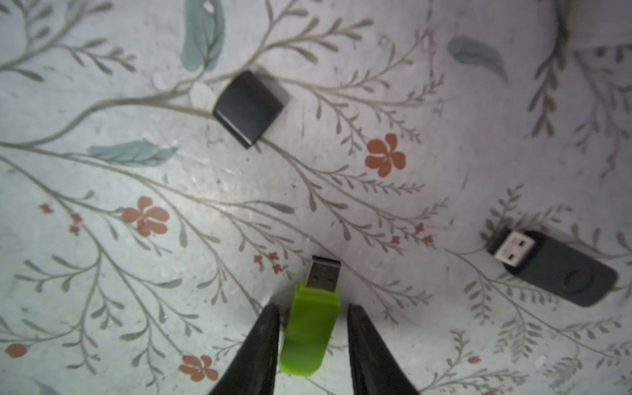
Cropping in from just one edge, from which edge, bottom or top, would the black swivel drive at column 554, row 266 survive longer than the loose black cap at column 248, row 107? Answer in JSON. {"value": "top"}
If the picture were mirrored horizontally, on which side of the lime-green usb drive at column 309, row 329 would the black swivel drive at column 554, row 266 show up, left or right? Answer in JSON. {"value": "left"}
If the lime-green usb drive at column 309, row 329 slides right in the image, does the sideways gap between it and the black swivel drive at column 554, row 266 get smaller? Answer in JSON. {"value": "yes"}
